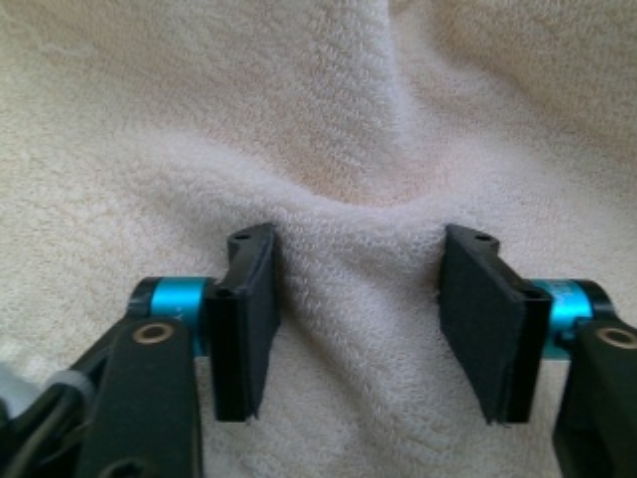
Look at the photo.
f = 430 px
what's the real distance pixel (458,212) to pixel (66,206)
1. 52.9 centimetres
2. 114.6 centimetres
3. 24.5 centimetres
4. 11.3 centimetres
4. 11.3 centimetres
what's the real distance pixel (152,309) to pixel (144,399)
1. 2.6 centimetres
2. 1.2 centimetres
1. 2.6 centimetres
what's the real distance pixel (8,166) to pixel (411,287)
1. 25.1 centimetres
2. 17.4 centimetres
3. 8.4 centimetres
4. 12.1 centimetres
4. 12.1 centimetres
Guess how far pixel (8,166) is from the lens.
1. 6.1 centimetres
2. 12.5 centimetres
2. 12.5 centimetres
